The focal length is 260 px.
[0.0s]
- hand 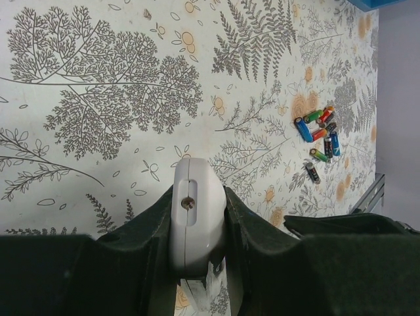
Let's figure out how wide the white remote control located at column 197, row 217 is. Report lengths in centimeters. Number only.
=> 2.1
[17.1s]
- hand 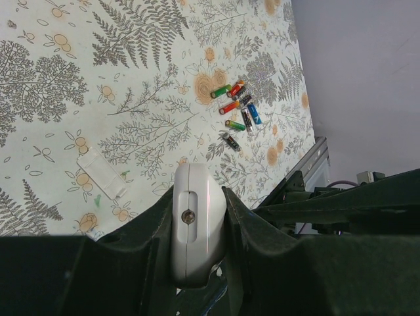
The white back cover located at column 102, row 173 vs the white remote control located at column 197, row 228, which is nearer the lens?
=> white remote control
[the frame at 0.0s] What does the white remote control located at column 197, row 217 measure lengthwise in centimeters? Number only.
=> 4.6
